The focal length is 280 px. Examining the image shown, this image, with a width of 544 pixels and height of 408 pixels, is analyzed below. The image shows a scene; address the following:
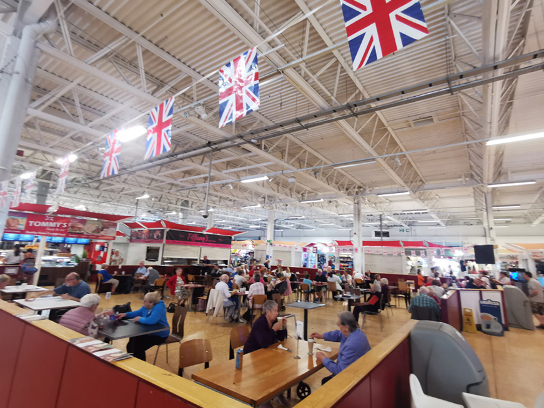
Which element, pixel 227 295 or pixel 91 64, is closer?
pixel 91 64

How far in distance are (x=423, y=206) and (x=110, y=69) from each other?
52.3 ft

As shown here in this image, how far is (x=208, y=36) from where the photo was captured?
488cm

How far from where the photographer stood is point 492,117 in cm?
578

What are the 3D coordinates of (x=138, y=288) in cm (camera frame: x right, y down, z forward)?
(-555, 351, 1175)

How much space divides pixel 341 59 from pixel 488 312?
720 cm

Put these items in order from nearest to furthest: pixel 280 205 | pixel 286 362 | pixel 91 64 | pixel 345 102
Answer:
pixel 286 362 → pixel 91 64 → pixel 345 102 → pixel 280 205

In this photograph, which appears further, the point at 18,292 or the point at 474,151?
the point at 474,151

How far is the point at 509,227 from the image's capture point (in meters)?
22.9

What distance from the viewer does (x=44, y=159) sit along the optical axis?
41.8 feet

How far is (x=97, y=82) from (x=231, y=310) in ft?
21.7

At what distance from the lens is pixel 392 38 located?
2472mm

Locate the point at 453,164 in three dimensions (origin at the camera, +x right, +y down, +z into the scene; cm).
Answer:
(709, -157, 1059)

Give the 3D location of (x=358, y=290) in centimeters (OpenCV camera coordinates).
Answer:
(265, 265, 851)

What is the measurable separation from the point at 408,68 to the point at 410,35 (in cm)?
351

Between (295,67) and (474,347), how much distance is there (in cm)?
674

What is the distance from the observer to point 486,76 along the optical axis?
4696 millimetres

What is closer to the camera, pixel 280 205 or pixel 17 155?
pixel 17 155

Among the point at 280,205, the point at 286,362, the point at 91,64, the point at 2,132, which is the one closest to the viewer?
the point at 286,362

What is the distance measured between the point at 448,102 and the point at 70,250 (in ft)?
71.4

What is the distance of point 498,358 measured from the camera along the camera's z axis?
17.0 feet

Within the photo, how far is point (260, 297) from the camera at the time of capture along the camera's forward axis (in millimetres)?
7016

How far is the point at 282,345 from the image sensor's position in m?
3.41
